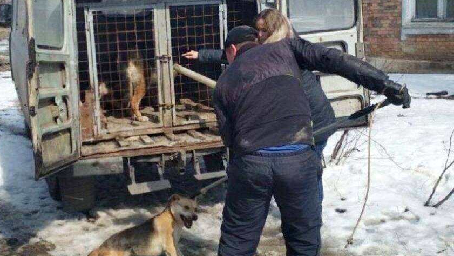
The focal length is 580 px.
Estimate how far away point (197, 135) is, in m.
5.762
